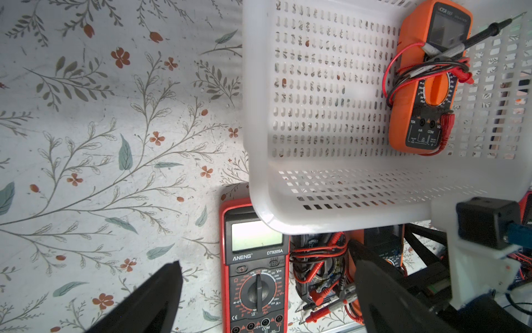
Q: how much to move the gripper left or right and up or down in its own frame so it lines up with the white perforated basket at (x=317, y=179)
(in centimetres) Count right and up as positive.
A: (6.2, -2.7)
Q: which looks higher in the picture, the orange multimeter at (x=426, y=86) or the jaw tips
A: the orange multimeter at (x=426, y=86)
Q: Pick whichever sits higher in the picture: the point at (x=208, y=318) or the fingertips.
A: the fingertips
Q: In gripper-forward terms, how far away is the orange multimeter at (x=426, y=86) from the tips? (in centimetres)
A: 19.5
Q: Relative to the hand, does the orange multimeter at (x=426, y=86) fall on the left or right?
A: right
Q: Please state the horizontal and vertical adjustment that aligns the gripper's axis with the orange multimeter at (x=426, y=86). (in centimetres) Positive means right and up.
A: (20.7, 6.5)
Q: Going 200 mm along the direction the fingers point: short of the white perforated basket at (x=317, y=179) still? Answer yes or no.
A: no
